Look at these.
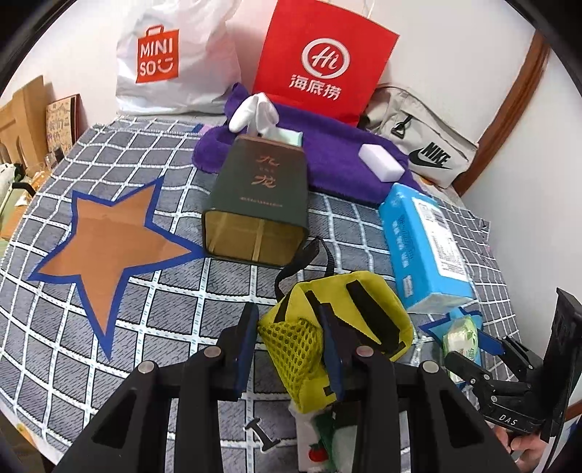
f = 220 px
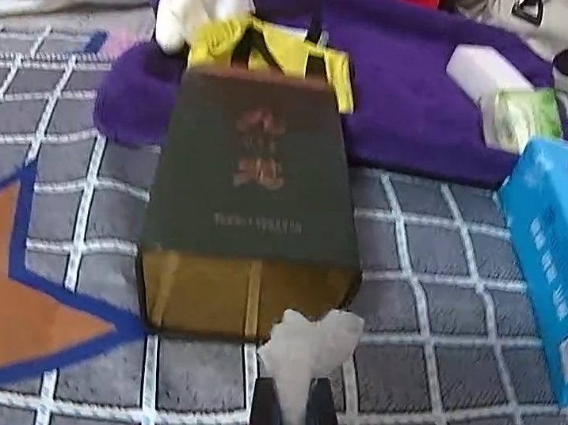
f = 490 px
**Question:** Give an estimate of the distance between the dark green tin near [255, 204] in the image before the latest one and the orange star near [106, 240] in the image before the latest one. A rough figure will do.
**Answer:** 15 centimeters

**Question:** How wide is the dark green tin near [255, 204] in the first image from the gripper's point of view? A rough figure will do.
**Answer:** 7 centimeters

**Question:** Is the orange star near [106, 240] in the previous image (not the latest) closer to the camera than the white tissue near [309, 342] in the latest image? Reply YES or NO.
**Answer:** NO

